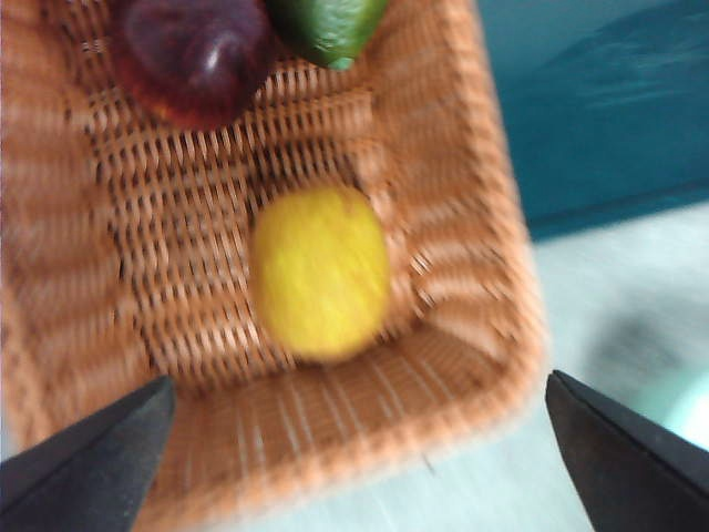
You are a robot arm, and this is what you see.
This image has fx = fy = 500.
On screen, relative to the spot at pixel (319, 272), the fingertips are lower.
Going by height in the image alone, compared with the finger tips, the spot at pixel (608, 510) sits lower.
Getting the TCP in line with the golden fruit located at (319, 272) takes 1.8 cm to the left and 0.2 cm up.
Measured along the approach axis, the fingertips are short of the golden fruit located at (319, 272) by 7.4 cm.
